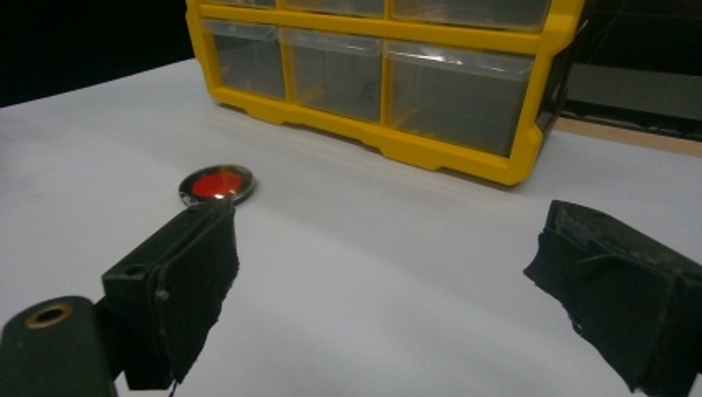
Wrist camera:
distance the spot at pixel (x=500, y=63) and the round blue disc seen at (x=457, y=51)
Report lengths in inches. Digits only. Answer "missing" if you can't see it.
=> missing
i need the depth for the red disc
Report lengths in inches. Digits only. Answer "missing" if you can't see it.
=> 11.9
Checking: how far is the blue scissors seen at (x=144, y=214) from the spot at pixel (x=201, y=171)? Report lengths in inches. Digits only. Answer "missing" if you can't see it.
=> missing
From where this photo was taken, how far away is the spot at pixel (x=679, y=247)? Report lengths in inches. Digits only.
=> 9.4
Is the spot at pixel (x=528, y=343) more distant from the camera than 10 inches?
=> No
